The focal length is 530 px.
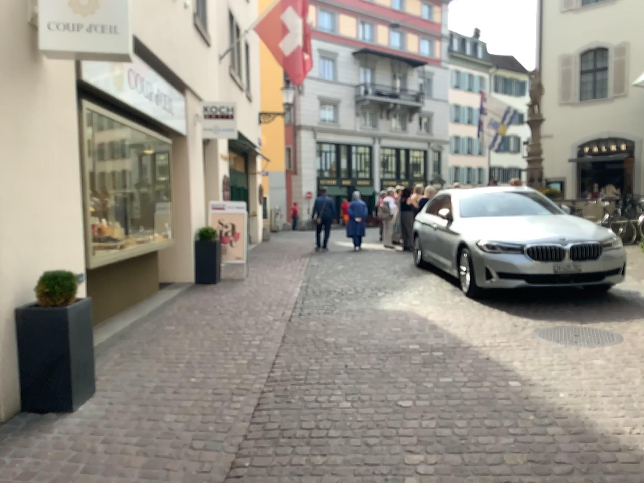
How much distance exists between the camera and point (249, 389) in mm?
3850

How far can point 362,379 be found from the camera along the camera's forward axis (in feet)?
12.9

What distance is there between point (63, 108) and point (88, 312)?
1617mm

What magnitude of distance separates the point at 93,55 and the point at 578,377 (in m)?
4.24

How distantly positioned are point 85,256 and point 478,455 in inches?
145

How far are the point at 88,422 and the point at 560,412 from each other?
2.88 m

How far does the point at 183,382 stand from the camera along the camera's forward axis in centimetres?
403

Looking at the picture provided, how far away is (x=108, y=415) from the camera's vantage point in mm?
3424

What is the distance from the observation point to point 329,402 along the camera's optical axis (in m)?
3.54

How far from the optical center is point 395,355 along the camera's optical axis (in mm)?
4496

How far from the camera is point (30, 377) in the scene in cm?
346

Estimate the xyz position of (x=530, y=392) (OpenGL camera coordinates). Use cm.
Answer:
(141, -99, -350)

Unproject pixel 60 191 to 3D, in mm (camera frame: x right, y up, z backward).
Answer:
(-1981, 391, -4109)

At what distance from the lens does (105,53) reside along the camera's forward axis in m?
3.98

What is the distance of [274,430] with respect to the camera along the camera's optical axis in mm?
3176

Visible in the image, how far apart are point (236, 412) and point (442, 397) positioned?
53.4 inches

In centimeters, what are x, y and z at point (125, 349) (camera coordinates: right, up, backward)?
(-174, -99, -486)
